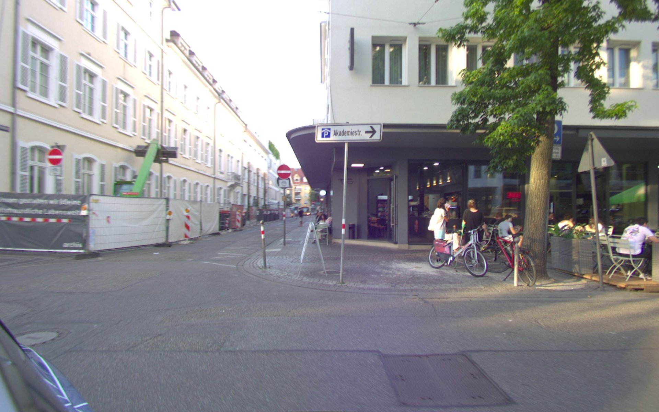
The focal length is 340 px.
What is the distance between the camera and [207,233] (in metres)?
18.9

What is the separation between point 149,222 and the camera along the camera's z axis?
13.2 meters

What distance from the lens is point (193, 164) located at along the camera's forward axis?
2949cm

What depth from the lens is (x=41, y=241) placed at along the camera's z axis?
10.8 metres

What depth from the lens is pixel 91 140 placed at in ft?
54.2

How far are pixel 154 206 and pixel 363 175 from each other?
8.33 m

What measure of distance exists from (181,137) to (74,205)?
1732 cm

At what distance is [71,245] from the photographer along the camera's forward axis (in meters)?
10.8

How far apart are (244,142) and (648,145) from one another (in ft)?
153

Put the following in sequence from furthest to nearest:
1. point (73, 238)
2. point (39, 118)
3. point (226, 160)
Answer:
point (226, 160)
point (39, 118)
point (73, 238)

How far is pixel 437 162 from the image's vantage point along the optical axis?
14.4 m

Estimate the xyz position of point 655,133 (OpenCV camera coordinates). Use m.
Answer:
(9.06, -1.90, 9.39)

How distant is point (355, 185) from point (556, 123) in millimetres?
7634

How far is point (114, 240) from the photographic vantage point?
1173 centimetres

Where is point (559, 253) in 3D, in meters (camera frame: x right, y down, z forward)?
(5.59, 1.14, 8.15)

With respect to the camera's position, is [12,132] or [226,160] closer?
[12,132]

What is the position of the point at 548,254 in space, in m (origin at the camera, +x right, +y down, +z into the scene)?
(4.76, 1.02, 7.28)

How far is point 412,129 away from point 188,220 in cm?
1089

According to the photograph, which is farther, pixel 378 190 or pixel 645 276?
pixel 378 190

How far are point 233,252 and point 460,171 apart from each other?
31.6 feet

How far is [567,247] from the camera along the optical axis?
789cm

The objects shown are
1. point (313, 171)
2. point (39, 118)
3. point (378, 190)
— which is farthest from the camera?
point (378, 190)
